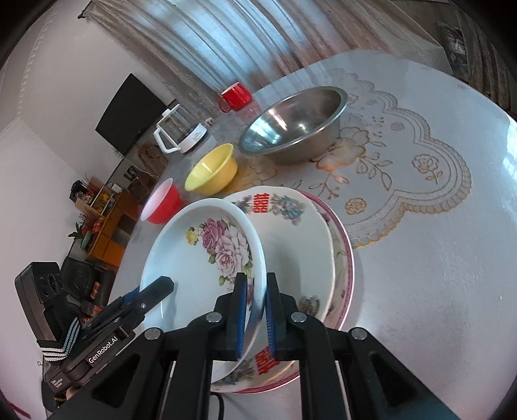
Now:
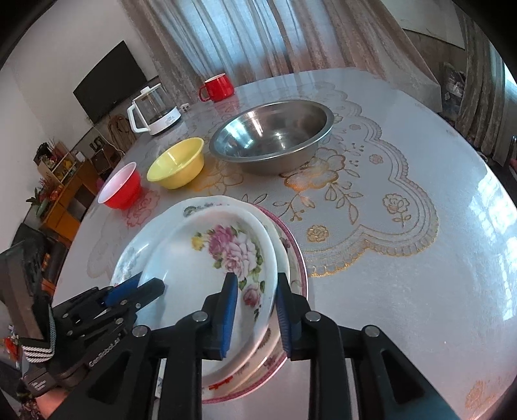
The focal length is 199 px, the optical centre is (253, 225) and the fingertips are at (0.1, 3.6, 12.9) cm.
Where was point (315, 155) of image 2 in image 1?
[339, 136]
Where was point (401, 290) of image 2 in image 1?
[447, 246]
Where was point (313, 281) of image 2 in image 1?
[358, 252]
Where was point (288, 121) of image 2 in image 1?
[308, 111]
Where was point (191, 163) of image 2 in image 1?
[225, 167]
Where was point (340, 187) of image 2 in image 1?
[369, 159]
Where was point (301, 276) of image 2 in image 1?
[346, 248]
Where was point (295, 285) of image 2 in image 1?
[340, 257]
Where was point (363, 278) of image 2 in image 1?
[407, 240]
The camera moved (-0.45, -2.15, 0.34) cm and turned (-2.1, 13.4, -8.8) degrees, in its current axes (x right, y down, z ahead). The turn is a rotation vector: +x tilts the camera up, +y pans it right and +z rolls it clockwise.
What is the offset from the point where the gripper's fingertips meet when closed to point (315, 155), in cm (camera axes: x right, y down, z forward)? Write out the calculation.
In image 1: (339, 136)
Lens distortion: too large to triangulate
Depth ≈ 25.3 cm
Right of the camera ≈ 8.4 cm
Down from the camera ≈ -9.5 cm
Offset = (right, down, depth) − fingertips = (8.4, -9.5, 25.3) − (0.1, 3.6, 12.9) = (8.3, -13.1, 12.4) cm
Between the fingers? no
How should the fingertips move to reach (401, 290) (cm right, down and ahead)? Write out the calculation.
In image 1: (447, 246)
Lens distortion: too large to triangulate
Depth ≈ 12.6 cm
Right of the camera ≈ 12.4 cm
Down from the camera ≈ 5.5 cm
Offset = (right, down, depth) − fingertips = (12.4, 5.5, 12.6) − (0.1, 3.6, 12.9) = (12.3, 1.9, -0.3) cm
Between the fingers? no
